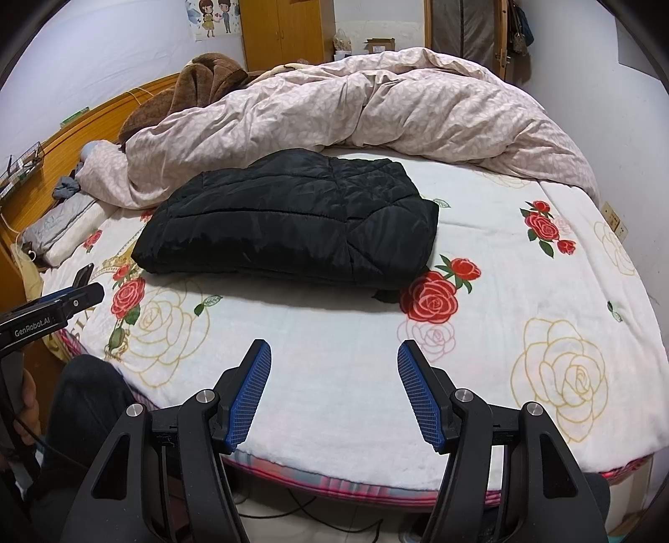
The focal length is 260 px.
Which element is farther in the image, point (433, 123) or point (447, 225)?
point (433, 123)

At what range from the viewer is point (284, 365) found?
0.958 ft

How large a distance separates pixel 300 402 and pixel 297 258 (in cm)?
16.8

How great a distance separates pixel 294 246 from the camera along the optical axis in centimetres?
30.4

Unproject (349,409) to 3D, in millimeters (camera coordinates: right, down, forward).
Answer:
(18, 139, 254)

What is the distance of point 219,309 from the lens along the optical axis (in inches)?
13.69

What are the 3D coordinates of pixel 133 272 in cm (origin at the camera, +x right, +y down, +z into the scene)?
(-42.1, -1.7, 42.3)

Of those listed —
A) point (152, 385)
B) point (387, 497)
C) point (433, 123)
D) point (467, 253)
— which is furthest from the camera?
point (433, 123)

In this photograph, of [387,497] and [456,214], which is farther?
[456,214]

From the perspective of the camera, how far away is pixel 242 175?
398 mm

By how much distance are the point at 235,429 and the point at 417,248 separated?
0.287 m

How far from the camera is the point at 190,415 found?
0.064 meters

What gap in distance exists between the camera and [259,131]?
0.531 m

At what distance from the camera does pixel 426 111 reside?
524mm

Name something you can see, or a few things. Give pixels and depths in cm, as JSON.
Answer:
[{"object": "black quilted jacket", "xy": [293, 217], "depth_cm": 31.0}]

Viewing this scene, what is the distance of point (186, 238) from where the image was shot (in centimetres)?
32.9

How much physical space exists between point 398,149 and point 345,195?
17.14 inches

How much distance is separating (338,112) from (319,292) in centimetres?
51.0
